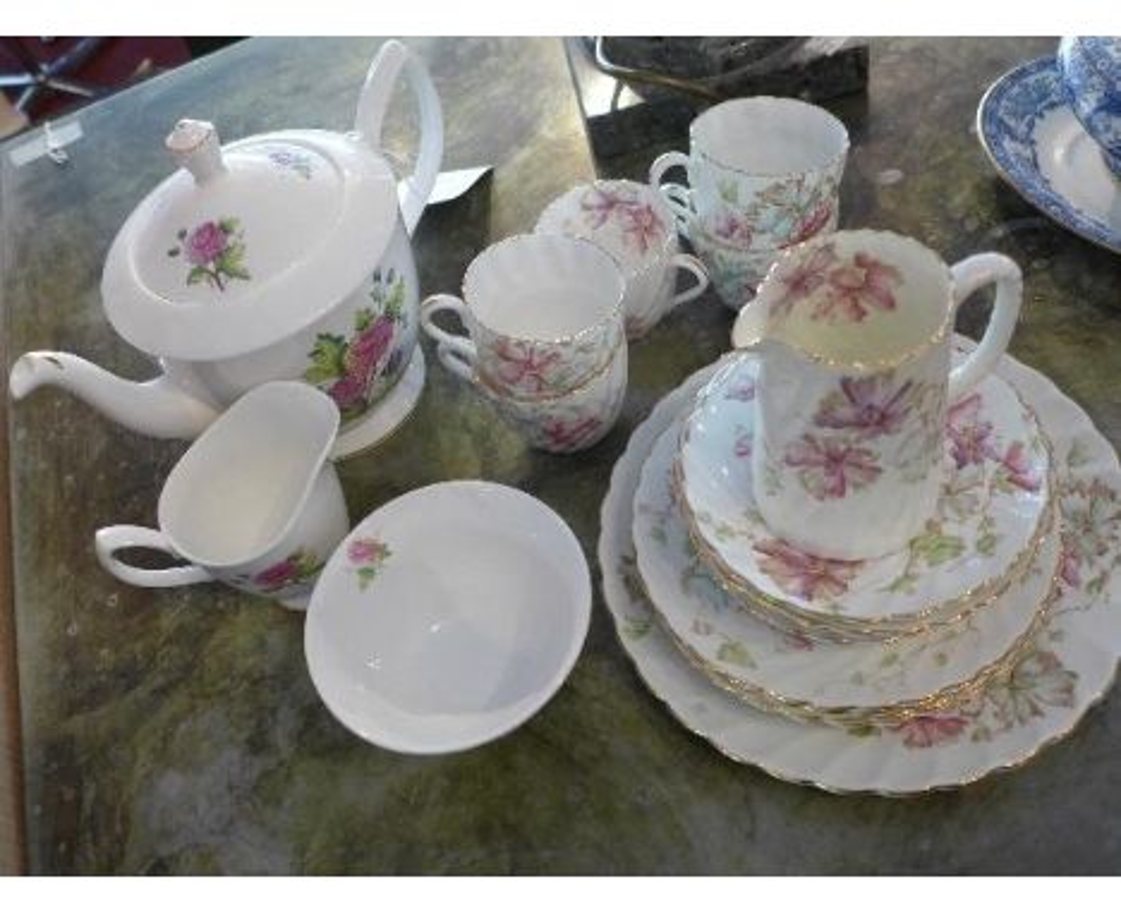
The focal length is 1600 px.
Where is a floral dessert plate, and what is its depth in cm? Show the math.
Position in the image: (820, 662)
Edge pixels: (643, 580), (997, 671)
Size in pixels = √((997 - 643)² + (671 - 580)²) = 366 px
True size ≈ 14.1 cm
Distance from the camera = focal length · true size / size in pixels = 1600 · 14.1 / 366 = 61.6 cm
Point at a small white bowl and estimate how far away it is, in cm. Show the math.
Position in the image: (449, 616)
Edge pixels: (326, 705), (571, 530)
Size in pixels = √((571 - 326)² + (705 - 530)²) = 301 px
True size ≈ 12.6 cm
Distance from the camera = focal length · true size / size in pixels = 1600 · 12.6 / 301 = 67.0 cm
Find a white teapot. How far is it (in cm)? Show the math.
Position in the image: (269, 271)
Edge pixels: (15, 396), (441, 137)
Size in pixels = √((441 - 15)² + (396 - 137)²) = 499 px
True size ≈ 21.4 cm
Distance from the camera = focal length · true size / size in pixels = 1600 · 21.4 / 499 = 68.6 cm
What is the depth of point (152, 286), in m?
0.683
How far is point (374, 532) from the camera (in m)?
0.683
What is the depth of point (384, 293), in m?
0.709
